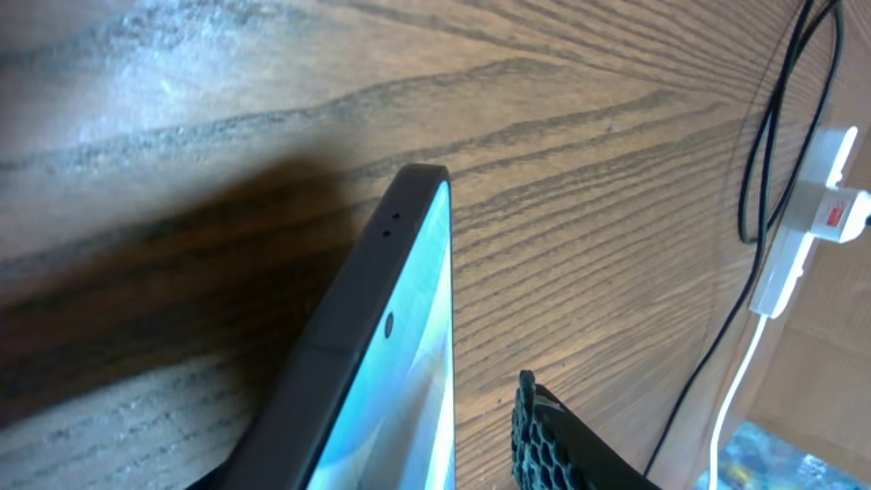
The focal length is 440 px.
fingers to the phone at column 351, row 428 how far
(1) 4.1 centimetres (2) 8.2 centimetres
1
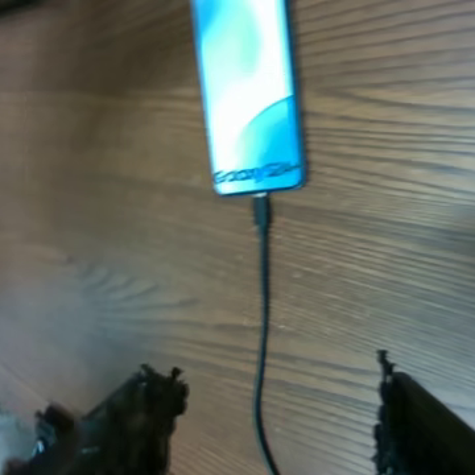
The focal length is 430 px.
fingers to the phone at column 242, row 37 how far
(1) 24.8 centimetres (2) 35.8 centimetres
1
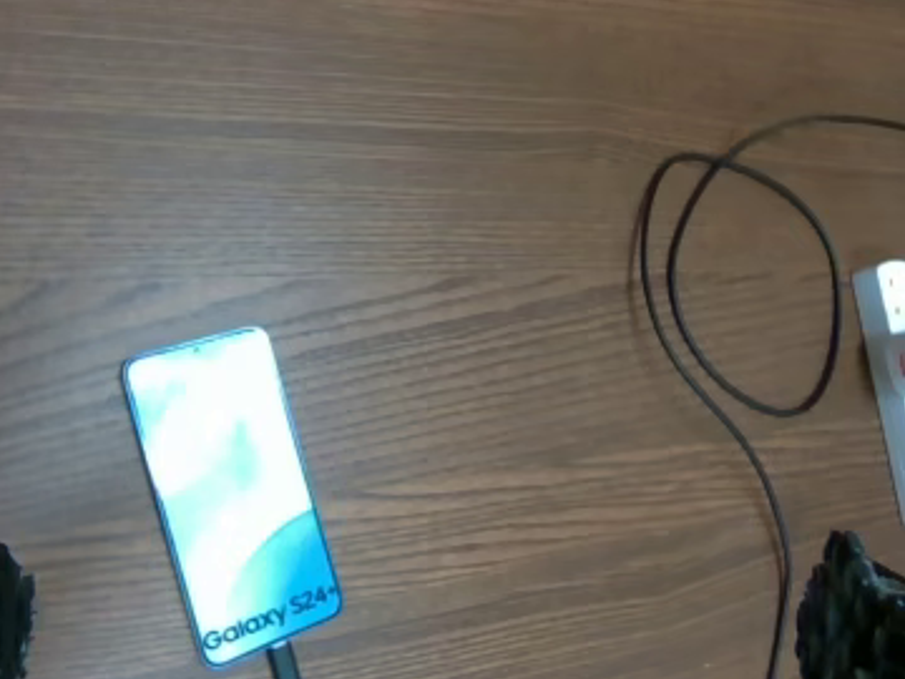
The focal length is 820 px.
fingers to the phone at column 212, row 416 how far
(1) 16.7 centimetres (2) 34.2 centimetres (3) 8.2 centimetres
2
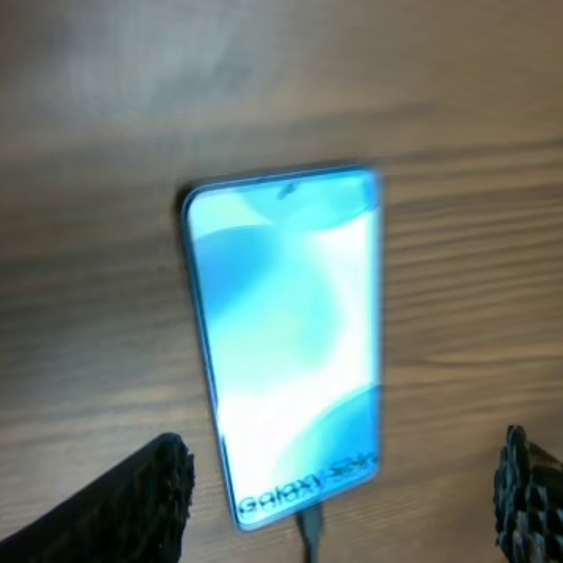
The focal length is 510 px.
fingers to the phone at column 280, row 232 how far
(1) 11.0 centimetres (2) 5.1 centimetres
1
